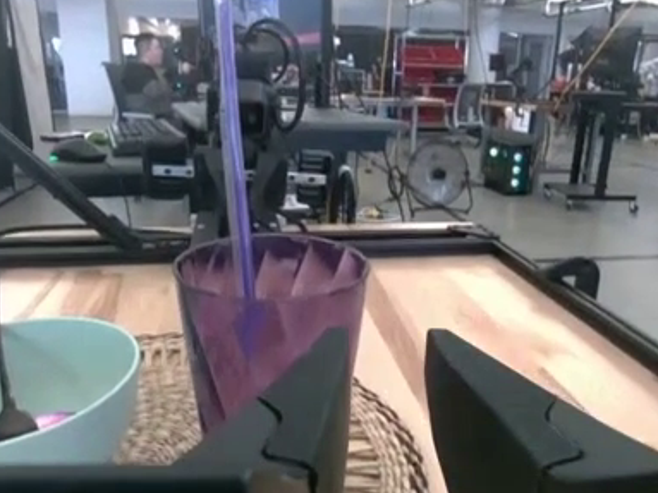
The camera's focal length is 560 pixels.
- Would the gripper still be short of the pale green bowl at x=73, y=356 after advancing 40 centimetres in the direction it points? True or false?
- false
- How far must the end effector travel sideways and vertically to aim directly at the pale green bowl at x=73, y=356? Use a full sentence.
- The horizontal and vertical correction to target the pale green bowl at x=73, y=356 is 19.2 centimetres left and 14.3 centimetres down.
